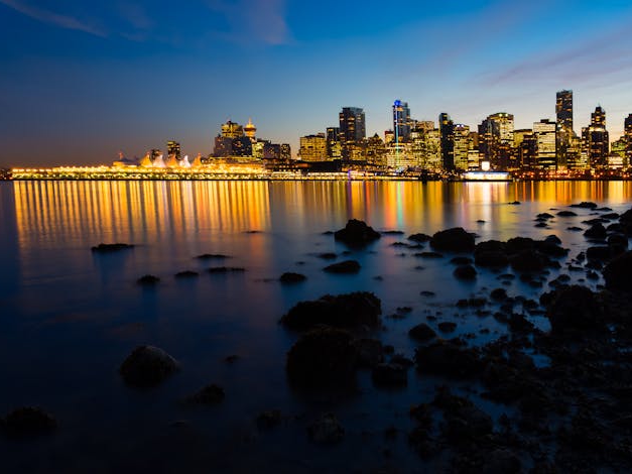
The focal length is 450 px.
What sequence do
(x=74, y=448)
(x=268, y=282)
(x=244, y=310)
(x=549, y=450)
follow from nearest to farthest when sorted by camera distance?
(x=549, y=450) < (x=74, y=448) < (x=244, y=310) < (x=268, y=282)

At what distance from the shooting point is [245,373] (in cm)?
1407

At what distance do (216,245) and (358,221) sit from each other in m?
13.3

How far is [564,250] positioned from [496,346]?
69.9 feet

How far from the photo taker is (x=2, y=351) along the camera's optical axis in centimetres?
1712

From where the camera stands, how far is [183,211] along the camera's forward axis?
78.9m

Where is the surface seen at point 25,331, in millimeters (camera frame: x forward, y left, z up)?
(19449, 12064, -3926)

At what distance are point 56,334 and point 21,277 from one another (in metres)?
15.1

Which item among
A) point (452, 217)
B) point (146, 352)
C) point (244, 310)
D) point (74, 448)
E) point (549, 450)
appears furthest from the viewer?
point (452, 217)

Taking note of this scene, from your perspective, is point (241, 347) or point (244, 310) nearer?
point (241, 347)

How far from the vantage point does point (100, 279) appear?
29.3 metres

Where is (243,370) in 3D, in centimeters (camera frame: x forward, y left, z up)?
(1431, 226, -418)

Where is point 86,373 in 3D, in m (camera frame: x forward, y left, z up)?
(14.61, 7.22, -4.30)

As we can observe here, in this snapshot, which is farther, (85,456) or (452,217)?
(452,217)

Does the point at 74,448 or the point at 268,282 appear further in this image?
the point at 268,282

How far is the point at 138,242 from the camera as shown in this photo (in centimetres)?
4493

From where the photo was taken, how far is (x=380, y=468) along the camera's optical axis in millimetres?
9082

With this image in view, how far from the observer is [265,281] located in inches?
1065

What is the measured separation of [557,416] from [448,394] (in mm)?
2448

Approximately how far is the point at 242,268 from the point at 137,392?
17.9 meters

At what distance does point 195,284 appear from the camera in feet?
87.4

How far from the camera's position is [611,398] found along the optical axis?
10628 millimetres

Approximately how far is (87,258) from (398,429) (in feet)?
109
